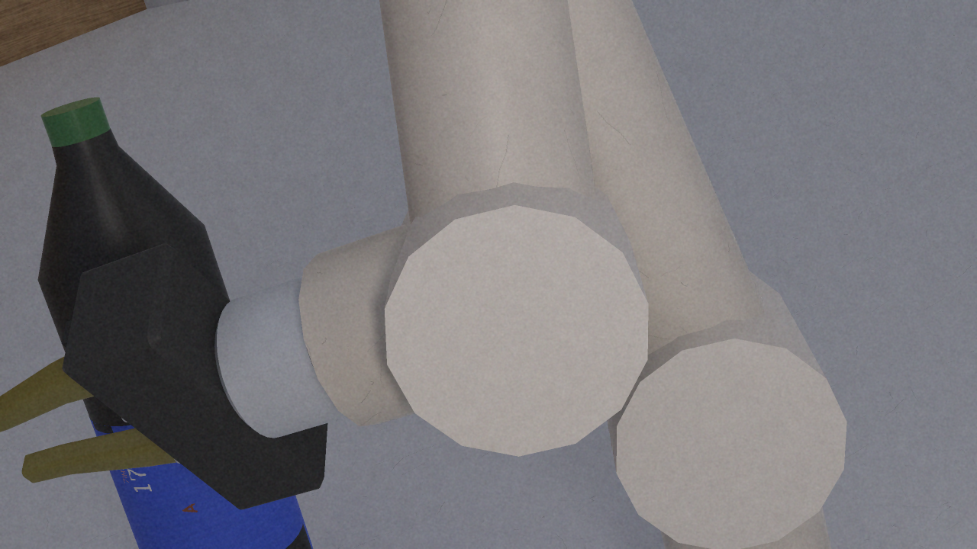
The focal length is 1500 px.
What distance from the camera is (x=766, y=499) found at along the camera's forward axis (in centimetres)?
57.5

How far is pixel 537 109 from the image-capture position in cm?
51.1

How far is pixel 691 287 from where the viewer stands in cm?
56.4

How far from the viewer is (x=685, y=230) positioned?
56.1 cm

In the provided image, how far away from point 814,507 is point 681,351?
0.08m

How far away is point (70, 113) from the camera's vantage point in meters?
0.73

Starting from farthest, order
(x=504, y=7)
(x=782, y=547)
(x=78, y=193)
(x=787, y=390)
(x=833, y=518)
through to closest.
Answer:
(x=833, y=518), (x=78, y=193), (x=782, y=547), (x=787, y=390), (x=504, y=7)

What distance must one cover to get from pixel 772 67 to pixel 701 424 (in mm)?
1300

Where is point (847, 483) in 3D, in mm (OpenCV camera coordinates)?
(199, 116, 827)

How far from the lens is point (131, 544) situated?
0.99 meters

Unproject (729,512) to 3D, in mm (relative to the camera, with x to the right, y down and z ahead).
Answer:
(93, 92, 577)

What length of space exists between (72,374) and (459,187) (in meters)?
0.16

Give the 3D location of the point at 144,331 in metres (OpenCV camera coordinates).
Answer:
(-0.121, 0.020, 0.528)

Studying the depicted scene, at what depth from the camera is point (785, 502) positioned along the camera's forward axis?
0.57m

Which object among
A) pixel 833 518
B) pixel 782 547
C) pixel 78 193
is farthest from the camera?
pixel 833 518

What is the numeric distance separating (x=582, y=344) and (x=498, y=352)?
28 millimetres

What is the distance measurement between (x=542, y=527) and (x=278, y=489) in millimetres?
297

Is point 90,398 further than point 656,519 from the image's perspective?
Yes

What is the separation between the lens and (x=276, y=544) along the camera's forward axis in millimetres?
792

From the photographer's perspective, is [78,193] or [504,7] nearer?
[504,7]

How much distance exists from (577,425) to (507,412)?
0.02 metres

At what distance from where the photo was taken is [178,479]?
2.497 feet
